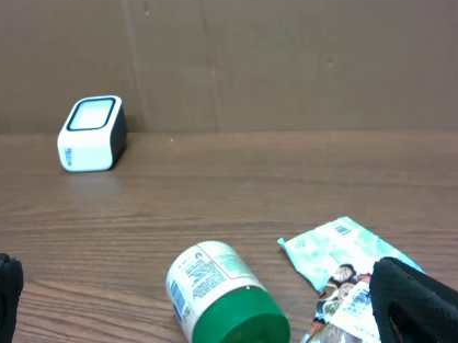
Prompt: Align with the green lid located at (243,319): left or right?
Response: Right.

Prompt: Forward distance along the tool axis, fingertips to the green lid located at (243,319)? Give it in inches.
Response: 3.2 inches.

Prompt: In the gripper's own frame, where vertically is the green lid located at (243,319) compared with the gripper's line of pointing? Give it in inches.
Response: Down: 4.6 inches.

